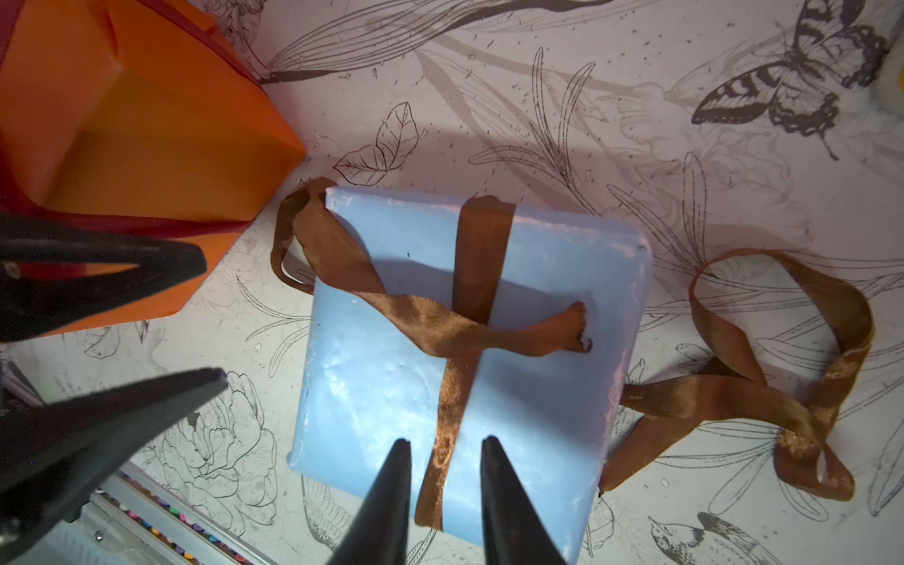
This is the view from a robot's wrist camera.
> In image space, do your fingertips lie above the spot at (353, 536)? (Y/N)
Y
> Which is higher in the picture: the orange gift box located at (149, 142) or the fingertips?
the orange gift box located at (149, 142)
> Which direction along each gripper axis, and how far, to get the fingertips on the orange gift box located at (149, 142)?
left 13.7 cm, up 7.4 cm, forward 9.2 cm
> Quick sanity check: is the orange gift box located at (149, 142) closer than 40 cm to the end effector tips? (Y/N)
Y
